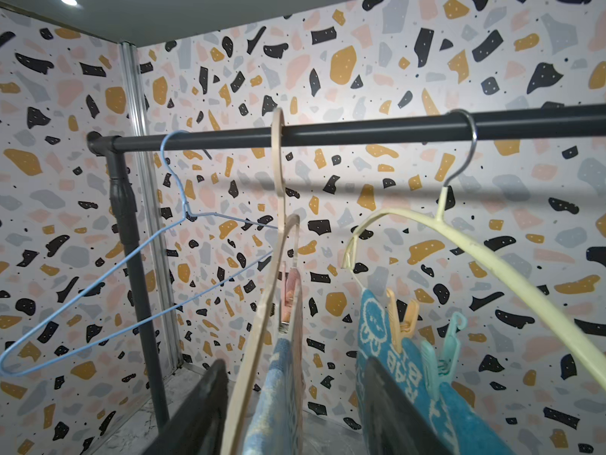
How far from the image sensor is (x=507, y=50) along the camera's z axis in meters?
0.428

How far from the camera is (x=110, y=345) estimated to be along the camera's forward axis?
71.8 cm

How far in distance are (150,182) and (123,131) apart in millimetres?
144

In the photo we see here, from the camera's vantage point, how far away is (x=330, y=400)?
2.350 ft

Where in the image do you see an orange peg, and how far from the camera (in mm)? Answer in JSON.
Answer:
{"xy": [395, 328], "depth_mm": 271}

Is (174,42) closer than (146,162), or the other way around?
(174,42)

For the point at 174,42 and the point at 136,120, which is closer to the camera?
the point at 174,42

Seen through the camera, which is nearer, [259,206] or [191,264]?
[259,206]

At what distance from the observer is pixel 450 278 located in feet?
1.752

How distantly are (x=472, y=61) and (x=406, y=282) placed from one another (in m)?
0.405

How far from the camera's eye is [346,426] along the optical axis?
0.697 m

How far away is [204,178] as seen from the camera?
70.5 cm

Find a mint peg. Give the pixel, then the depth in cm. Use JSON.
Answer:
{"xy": [446, 351], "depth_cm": 22.7}

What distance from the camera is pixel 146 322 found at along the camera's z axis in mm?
412

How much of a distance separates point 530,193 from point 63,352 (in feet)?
3.492

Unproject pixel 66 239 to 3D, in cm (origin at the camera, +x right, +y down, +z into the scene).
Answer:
(-58.1, 2.8, 60.7)

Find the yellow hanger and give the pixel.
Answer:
[527,291]

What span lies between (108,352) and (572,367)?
1.084 meters

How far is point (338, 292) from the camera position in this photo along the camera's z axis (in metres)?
0.638

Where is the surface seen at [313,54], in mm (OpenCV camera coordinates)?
(20, -341, 539)
